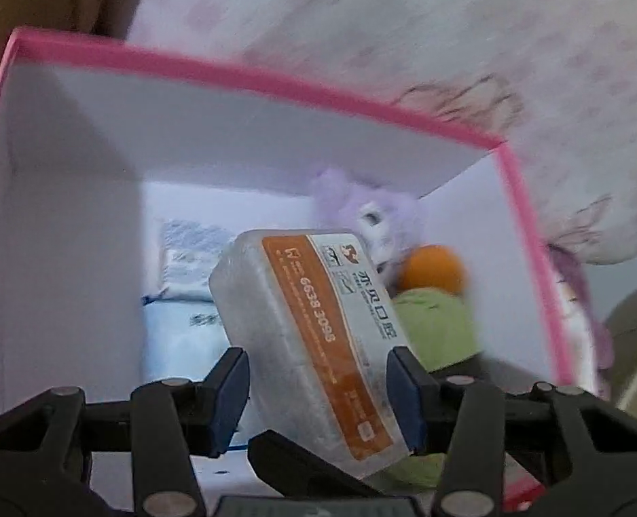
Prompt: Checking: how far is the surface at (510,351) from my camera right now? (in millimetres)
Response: approx. 302 millimetres

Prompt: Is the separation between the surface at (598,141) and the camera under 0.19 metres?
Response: no

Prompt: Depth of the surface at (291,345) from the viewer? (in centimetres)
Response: approx. 14.8 centimetres

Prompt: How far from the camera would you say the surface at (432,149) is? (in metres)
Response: approx. 0.309 metres

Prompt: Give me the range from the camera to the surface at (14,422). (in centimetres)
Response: approx. 7.8 centimetres

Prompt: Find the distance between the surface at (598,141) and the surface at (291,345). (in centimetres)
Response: approx. 31.9 centimetres

